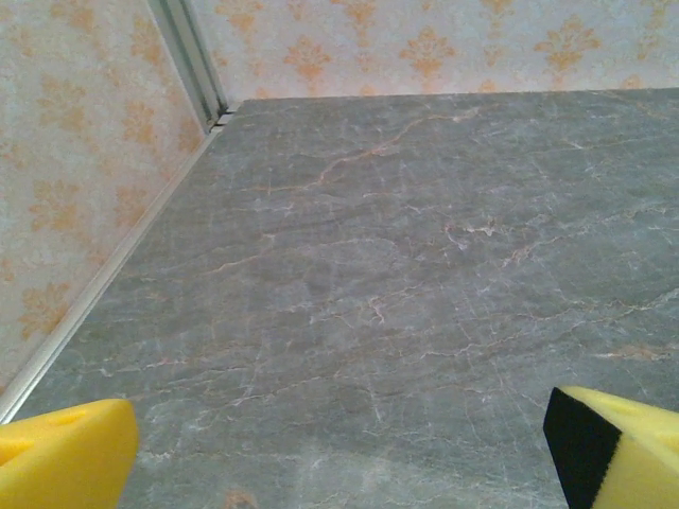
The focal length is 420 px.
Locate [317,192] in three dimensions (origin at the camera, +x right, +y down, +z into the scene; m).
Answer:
(-0.015, -0.058, 0.385)

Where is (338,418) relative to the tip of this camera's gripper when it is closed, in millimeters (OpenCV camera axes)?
(1, 59, 147)

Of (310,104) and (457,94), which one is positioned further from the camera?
(310,104)

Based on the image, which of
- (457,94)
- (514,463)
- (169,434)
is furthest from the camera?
(457,94)

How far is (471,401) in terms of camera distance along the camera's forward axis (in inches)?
9.24

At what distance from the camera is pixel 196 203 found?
0.403 metres

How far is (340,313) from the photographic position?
0.951 feet

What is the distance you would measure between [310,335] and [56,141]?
0.298m

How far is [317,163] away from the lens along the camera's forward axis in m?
0.415

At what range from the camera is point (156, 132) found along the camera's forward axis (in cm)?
49.4

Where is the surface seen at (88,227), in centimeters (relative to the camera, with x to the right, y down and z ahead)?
(-24.4, -2.8, 41.2)

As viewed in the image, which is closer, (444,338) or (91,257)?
(444,338)

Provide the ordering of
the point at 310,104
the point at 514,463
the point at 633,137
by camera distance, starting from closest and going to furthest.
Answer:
the point at 514,463
the point at 633,137
the point at 310,104

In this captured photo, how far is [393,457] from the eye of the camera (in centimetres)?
22.2

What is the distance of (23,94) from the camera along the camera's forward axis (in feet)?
1.127

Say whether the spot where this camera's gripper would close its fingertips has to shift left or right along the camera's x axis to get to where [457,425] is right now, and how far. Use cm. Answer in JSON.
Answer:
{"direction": "right", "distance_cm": 6.6}

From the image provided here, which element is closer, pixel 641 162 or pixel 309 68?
pixel 641 162

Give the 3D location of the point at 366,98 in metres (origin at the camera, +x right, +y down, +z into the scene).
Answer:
(0.038, -0.186, 0.492)

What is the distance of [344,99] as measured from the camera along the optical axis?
0.499 m

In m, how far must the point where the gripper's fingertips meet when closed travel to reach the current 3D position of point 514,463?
0.164

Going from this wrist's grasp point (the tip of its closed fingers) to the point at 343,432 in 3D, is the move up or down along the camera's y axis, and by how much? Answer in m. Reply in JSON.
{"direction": "down", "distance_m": 0.065}

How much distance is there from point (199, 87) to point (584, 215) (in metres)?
0.466

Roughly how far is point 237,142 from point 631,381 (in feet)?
1.360

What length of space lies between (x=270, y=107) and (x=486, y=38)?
0.841 ft

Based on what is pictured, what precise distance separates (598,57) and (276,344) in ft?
1.423

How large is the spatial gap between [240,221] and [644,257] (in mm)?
311

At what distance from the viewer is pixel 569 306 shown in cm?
26.5
